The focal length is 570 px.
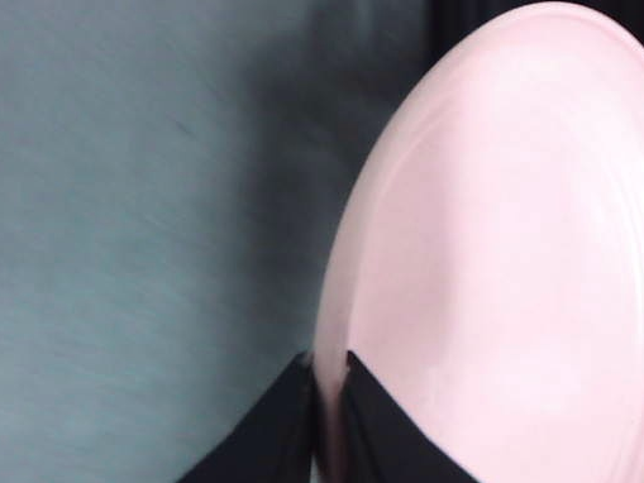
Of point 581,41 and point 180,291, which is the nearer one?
point 581,41

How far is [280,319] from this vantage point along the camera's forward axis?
325mm

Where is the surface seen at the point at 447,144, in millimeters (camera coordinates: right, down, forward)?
(38, -30, 175)

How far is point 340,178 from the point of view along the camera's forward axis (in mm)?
337

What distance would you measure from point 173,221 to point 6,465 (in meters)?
0.153

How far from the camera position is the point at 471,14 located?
0.882 ft

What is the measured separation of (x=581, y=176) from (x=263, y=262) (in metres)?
0.178

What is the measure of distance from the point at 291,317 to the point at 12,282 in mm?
153

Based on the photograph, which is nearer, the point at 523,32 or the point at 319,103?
the point at 523,32

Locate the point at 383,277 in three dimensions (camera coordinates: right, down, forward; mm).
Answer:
(18, 10, 162)

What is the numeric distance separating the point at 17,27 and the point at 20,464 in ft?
0.796

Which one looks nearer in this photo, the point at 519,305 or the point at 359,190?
the point at 359,190

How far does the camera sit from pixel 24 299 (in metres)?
0.315

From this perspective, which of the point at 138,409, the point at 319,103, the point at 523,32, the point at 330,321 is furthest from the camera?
the point at 319,103

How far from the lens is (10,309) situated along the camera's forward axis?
0.313 meters

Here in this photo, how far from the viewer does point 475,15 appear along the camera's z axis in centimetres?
26.9

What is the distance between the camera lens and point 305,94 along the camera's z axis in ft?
1.121

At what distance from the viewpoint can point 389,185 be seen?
0.161 meters

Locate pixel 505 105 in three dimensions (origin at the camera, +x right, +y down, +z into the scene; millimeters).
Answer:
(59, -44, 186)

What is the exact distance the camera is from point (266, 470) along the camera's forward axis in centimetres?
8.0

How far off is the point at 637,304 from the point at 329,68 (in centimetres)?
21.2

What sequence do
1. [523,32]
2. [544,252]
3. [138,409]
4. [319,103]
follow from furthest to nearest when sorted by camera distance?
[319,103] > [138,409] > [544,252] > [523,32]

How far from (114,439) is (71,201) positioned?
132mm
